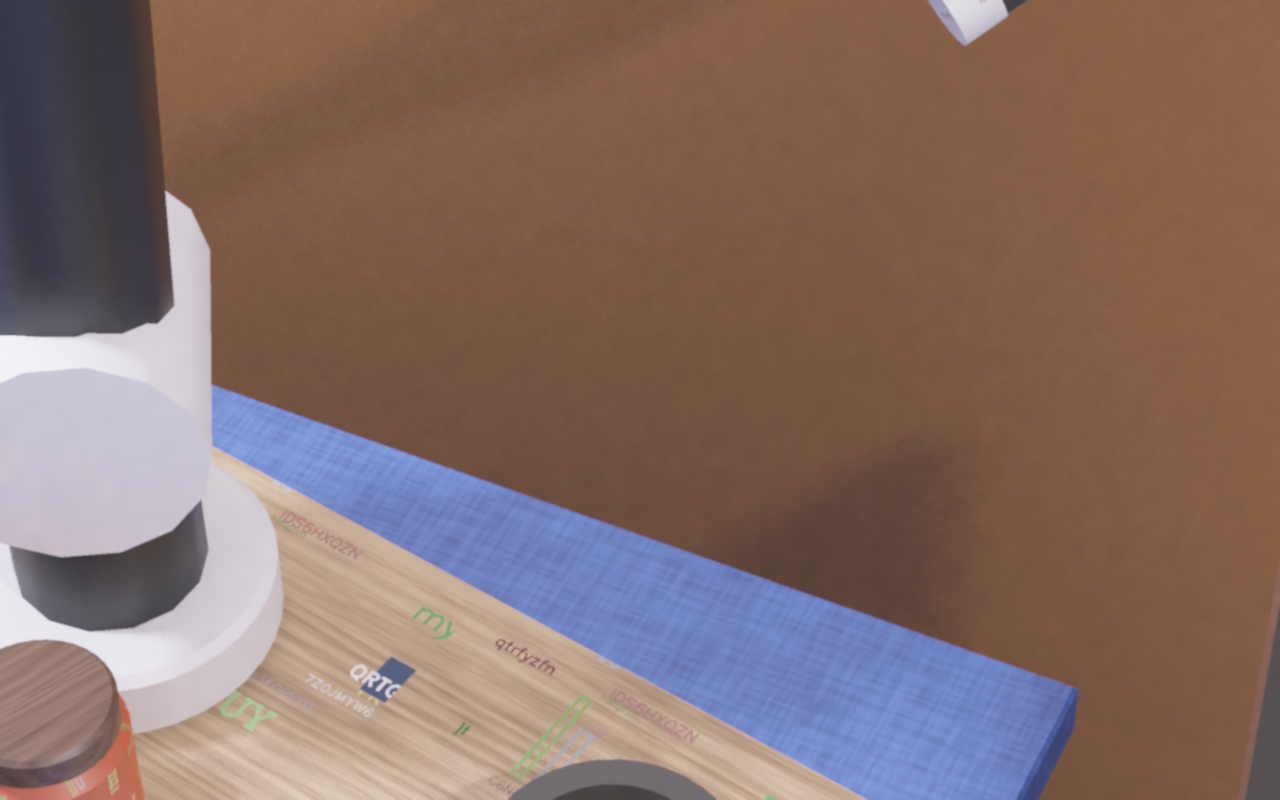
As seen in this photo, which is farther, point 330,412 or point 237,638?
point 330,412

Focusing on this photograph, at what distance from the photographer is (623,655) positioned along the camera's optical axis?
1452 mm

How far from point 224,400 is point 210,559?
0.129 metres

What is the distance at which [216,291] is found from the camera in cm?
202.5

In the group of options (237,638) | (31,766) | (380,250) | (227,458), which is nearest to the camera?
(31,766)

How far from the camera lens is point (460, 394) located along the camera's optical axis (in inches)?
78.30

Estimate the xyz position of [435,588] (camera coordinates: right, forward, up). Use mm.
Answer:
(-84, 1478, -78)

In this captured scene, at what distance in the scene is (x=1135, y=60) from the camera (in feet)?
5.283

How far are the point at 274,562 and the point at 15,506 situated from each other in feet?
0.459

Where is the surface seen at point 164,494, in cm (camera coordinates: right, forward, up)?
(-17.8, 134.1, -3.5)

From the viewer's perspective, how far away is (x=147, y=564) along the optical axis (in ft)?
4.591

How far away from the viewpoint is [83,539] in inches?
53.32

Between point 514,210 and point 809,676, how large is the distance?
0.490m

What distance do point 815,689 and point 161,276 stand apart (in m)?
0.318

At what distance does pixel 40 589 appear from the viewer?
1.410m

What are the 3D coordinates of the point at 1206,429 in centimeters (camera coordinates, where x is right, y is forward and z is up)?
(27.6, 174.6, -1.4)

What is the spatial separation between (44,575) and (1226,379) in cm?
60.8

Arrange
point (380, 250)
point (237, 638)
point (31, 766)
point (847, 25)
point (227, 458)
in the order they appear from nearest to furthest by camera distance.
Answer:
point (31, 766) < point (237, 638) < point (227, 458) < point (847, 25) < point (380, 250)

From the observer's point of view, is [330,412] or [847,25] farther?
[330,412]

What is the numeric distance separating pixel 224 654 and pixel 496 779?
11.8cm

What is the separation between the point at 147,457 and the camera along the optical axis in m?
1.326

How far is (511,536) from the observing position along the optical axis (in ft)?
4.914
